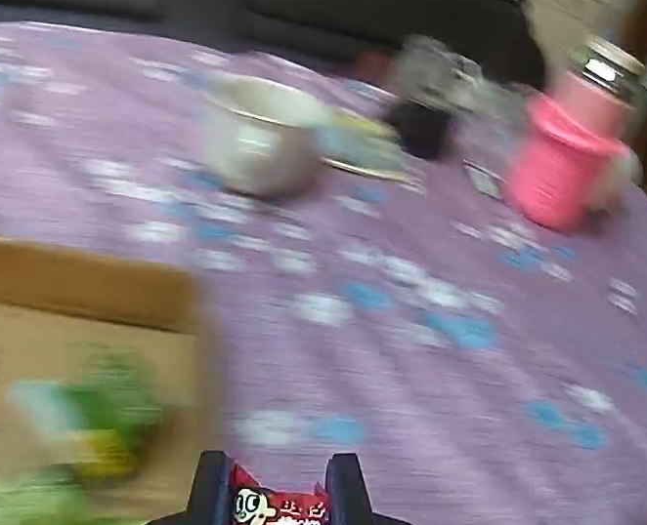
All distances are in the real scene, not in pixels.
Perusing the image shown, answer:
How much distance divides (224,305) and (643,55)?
1.673 m

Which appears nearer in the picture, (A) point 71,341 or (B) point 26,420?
(B) point 26,420

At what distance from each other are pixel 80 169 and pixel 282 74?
31.2 cm

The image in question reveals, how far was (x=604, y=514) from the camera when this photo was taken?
0.936 ft

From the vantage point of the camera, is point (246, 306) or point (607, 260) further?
point (607, 260)

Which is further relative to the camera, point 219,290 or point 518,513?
point 219,290

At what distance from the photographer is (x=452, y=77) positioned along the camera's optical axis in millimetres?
1159

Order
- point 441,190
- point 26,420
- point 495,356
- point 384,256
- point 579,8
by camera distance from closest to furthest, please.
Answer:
point 26,420, point 495,356, point 384,256, point 441,190, point 579,8

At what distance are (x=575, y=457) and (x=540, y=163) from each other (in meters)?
0.307

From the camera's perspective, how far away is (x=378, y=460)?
27.3 centimetres

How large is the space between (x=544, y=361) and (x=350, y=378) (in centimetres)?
15.1

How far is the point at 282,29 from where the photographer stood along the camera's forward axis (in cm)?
138.5

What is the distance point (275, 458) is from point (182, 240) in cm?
15.5

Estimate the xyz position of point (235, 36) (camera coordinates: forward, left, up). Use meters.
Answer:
(1.360, 0.203, 0.543)

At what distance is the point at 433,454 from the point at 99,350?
0.171m

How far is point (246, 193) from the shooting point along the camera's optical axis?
42.6 centimetres

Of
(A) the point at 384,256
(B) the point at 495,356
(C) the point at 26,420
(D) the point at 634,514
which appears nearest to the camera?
(C) the point at 26,420

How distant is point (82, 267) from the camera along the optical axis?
27.1 centimetres

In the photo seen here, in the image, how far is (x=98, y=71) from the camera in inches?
21.00

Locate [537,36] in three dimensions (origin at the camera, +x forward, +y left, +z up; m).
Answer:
(1.738, -0.682, 0.723)

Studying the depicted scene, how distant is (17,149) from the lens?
38.4 cm

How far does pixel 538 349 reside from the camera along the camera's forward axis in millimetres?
387

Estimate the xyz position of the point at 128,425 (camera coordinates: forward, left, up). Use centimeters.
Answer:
(21.4, 7.4, -6.2)
